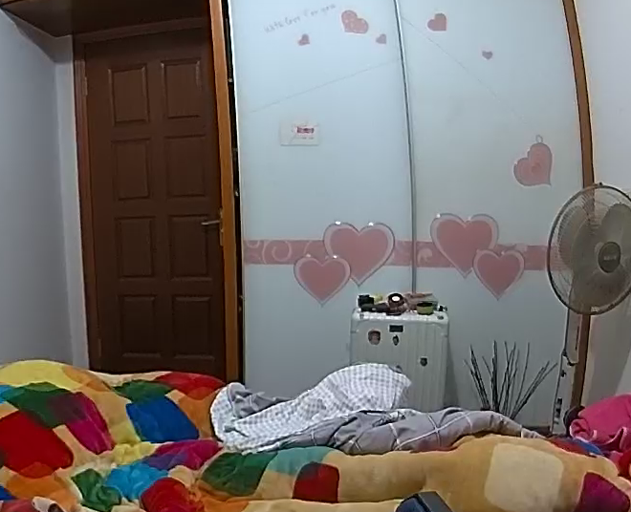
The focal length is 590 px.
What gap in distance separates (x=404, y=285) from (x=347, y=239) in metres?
0.300

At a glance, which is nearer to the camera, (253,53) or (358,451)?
(358,451)

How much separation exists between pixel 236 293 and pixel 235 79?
0.903 m

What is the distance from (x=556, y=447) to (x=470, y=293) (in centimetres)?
153.4

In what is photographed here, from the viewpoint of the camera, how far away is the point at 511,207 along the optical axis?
2.393 metres

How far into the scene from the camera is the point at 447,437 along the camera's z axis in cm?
102.4

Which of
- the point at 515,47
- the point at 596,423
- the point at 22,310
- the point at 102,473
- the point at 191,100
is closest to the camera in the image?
the point at 102,473

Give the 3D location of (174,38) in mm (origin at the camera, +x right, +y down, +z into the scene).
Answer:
(-700, -1200, 3019)

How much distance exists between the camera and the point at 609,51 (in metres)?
2.072

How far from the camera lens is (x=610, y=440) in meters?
1.286

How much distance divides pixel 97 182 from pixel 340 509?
8.690 ft

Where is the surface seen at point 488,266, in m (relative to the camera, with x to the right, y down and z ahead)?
(0.728, 0.028, 2.406)

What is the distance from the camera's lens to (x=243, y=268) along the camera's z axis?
2.466m

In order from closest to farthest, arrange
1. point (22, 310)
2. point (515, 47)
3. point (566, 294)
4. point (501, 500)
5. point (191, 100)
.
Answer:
1. point (501, 500)
2. point (566, 294)
3. point (515, 47)
4. point (22, 310)
5. point (191, 100)

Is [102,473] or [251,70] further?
[251,70]

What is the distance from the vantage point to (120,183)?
3.077m

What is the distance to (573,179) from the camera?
7.797ft

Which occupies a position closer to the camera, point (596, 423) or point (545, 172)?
point (596, 423)

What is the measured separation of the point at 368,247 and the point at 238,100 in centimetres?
80.5

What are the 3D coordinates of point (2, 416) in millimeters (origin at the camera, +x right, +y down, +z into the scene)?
(-588, 305, 980)

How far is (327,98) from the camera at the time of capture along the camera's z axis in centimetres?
240.7

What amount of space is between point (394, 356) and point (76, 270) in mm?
1929

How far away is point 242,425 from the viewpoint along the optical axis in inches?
49.56
